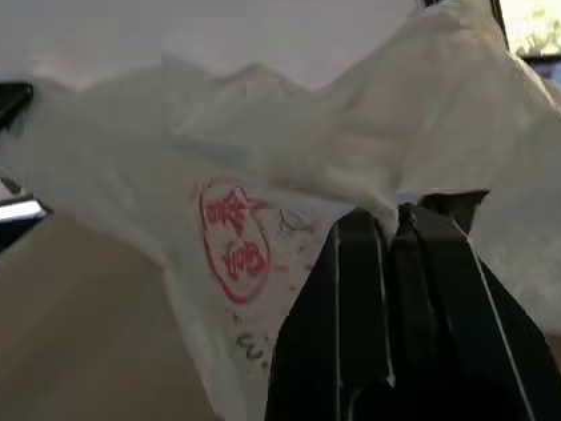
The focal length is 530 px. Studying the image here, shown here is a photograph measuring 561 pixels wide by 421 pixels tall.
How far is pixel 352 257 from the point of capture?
74mm

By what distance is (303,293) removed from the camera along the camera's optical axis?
73 millimetres

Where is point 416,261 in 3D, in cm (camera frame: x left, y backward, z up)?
(-1.9, -7.4, -0.7)

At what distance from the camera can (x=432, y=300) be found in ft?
0.22

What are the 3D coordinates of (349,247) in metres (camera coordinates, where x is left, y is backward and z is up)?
(-0.010, -0.077, -0.005)

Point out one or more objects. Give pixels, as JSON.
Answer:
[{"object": "bag", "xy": [307, 153]}]

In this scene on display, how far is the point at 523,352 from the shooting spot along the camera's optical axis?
6.1 centimetres

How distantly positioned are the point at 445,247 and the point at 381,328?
0.02m

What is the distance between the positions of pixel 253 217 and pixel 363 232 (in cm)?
7.0

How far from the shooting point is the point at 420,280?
0.231 ft

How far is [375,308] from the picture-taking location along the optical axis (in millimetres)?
65

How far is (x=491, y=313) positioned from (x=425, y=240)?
0.01 meters

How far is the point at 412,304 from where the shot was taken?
6.7cm

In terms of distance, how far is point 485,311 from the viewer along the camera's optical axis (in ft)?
0.21
